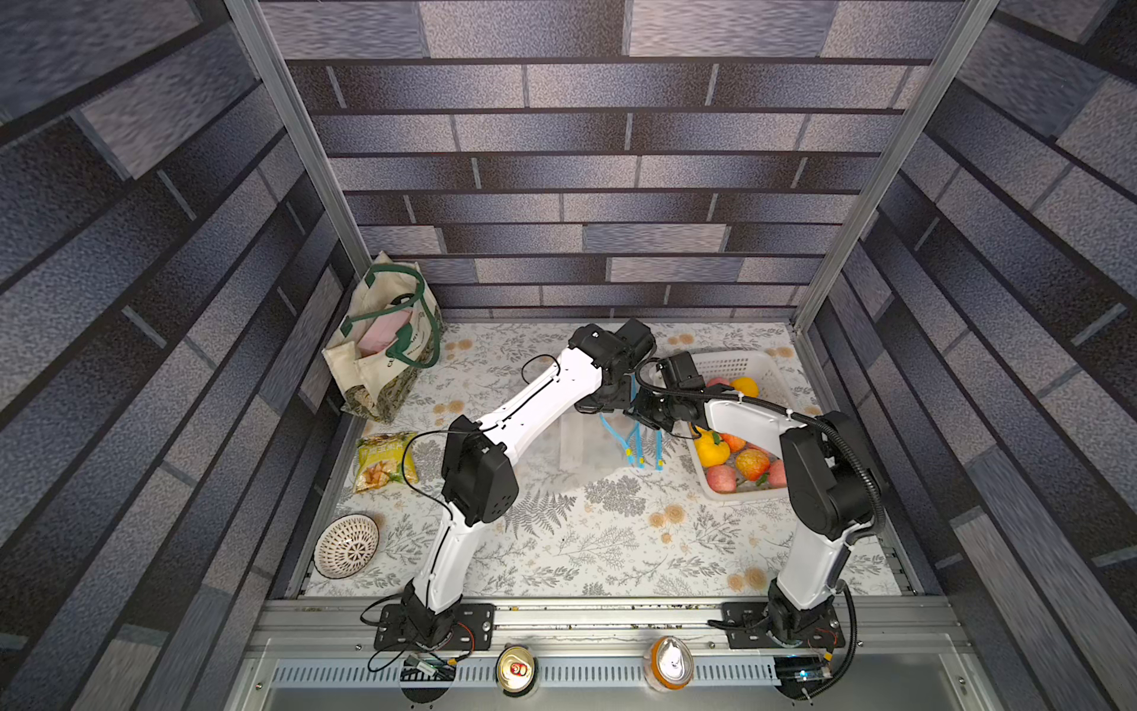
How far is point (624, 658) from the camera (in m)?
0.728
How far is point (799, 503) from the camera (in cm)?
53.6
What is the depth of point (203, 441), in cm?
64.2
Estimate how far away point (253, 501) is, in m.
0.744
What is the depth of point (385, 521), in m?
0.885
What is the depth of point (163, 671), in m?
0.582
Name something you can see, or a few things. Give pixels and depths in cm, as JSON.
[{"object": "canvas tote bag green handles", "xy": [392, 335], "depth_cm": 92.1}, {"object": "white round strainer bowl", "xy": [346, 544], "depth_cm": 83.1}, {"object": "orange clear bottle", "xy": [669, 665], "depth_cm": 62.5}]
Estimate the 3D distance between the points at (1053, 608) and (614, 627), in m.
0.642
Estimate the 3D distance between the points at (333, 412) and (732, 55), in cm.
110.8
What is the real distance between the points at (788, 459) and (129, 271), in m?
0.843
